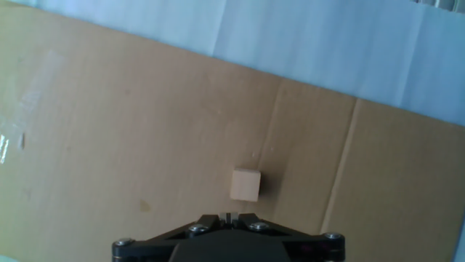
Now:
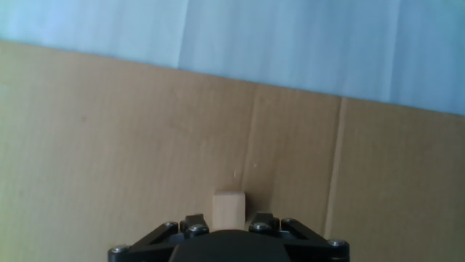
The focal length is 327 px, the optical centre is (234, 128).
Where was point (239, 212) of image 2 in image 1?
[254, 188]
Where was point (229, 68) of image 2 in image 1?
[259, 60]
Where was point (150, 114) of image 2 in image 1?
[185, 95]
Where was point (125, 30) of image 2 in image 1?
[169, 17]
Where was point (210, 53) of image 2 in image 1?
[243, 45]
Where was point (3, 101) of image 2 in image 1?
[58, 69]
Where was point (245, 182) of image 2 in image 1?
[261, 162]
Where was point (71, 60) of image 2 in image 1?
[120, 39]
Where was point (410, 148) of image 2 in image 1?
[413, 150]
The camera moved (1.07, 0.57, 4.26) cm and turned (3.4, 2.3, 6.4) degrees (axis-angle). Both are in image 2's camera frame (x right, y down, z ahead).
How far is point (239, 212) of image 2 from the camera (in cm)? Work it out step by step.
Match in image 1: (254, 188)
Lens distortion: small
With the camera's turn undone = (254, 188) rotated by (-3.4, -2.3, -6.4) degrees = (249, 206)
Parallax in x = 249 − 239 = 10 px
Pixels from centre = 249 − 234 = 15 px
Depth = (focal length × move right − pixels from centre × move ahead) ÷ parallax = (327 × 1.07 − 15 × 4.26) ÷ 10 = (349.89 − 63.9) ÷ 10 = 285.99 ÷ 10 = 28.6 cm
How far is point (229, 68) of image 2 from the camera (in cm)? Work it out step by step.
Match in image 1: (259, 60)
Lens distortion: small
With the camera's turn undone = (259, 60) rotated by (-3.4, -2.3, -6.4) degrees = (239, 78)
Parallax in x = 239 − 229 = 10 px
Pixels from centre = 239 − 234 = 5 px
Depth = (focal length × move right − pixels from centre × move ahead) ÷ parallax = (327 × 1.07 − 5 × 4.26) ÷ 10 = (349.89 − 21.3) ÷ 10 = 328.59 ÷ 10 = 32.9 cm
